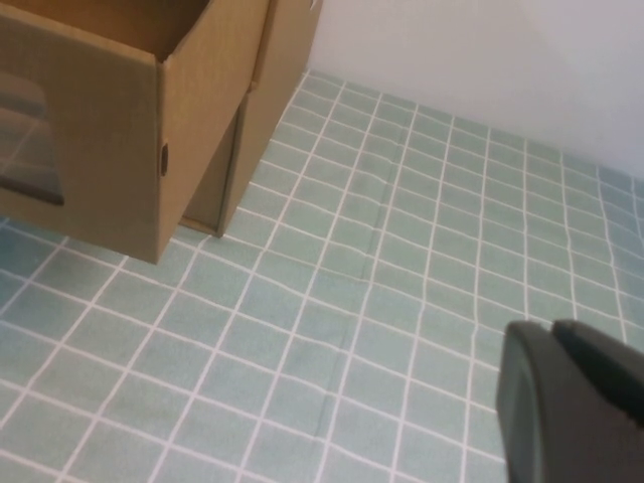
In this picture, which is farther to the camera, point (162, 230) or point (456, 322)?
point (456, 322)

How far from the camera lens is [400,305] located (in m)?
0.52

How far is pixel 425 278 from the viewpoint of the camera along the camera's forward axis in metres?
0.55

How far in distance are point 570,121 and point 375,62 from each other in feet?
0.82

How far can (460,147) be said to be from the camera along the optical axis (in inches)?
28.94

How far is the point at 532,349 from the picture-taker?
10.0 centimetres

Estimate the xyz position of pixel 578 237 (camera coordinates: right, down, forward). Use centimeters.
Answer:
(28.3, -1.1, 65.9)

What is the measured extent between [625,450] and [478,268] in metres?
0.52

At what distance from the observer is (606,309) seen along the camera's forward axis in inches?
22.99

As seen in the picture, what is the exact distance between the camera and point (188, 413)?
39.9 centimetres

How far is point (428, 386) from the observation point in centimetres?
46.4

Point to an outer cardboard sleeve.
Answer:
[277,70]

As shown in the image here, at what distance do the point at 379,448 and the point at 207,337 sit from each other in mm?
145

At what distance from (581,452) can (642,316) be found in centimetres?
59.4

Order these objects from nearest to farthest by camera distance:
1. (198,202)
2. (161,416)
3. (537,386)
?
(537,386) → (161,416) → (198,202)

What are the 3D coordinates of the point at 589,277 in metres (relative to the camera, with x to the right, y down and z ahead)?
(0.275, 0.029, 0.614)

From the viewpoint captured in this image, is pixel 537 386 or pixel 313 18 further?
pixel 313 18

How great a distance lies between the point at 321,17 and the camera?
73.7 cm
